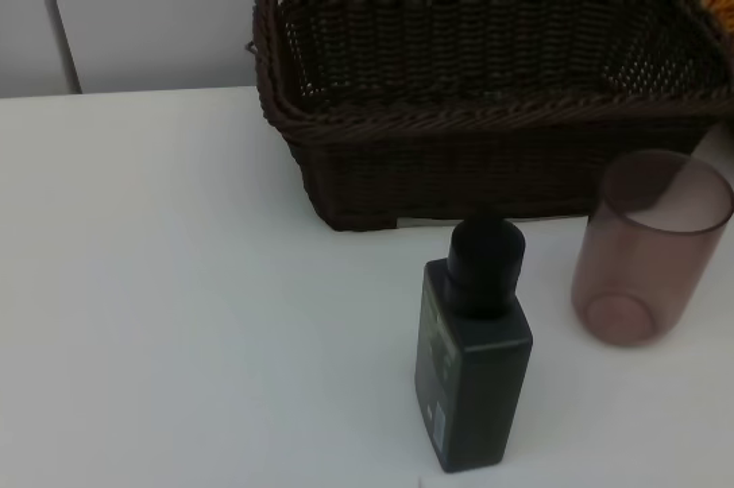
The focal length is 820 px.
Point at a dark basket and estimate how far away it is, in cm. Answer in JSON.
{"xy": [494, 115], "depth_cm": 46.5}
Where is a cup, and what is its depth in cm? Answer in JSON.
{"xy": [649, 246], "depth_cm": 42.0}
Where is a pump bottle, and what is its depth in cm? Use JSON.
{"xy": [472, 355], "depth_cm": 35.6}
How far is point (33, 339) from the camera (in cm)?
49.4
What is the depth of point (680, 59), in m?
0.542
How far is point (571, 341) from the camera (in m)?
0.490
